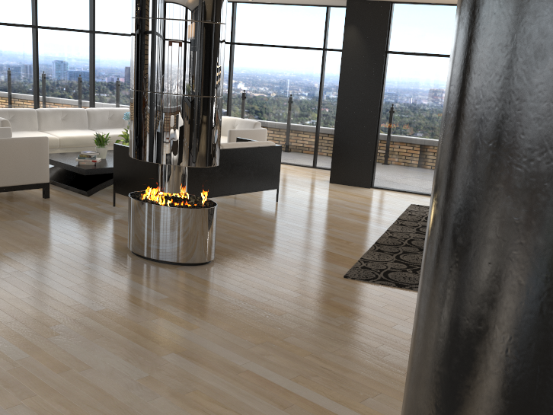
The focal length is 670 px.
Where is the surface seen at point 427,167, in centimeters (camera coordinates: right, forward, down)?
(226, 1014, -59)

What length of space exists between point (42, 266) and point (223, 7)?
264cm

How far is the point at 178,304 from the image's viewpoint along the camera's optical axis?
5.01 meters

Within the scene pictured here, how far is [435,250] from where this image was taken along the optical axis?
3.58 feet

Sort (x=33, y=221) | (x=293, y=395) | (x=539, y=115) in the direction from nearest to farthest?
(x=539, y=115), (x=293, y=395), (x=33, y=221)

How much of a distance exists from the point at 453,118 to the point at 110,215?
6.87m

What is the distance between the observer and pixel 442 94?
988cm

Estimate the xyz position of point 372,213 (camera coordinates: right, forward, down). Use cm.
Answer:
(124, 865, 8)

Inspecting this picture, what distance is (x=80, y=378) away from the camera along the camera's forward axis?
3.78 m

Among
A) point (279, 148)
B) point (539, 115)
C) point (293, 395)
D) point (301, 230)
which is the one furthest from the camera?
point (279, 148)

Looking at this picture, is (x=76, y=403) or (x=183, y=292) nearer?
(x=76, y=403)

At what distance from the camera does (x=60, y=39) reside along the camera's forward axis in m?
10.6

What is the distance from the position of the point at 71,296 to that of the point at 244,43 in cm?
793

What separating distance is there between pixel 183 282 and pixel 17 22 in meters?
6.38

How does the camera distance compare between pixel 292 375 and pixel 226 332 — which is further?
pixel 226 332

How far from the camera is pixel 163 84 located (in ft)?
18.5

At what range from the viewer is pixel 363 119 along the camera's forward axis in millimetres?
10246

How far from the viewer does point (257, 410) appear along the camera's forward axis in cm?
358

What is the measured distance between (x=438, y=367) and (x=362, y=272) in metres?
5.06

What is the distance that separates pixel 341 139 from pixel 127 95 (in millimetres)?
3874

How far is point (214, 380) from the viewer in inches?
153

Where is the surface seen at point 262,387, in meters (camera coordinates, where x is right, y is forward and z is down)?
(-0.08, 3.83, 1.04)

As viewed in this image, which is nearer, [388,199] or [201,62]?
[201,62]
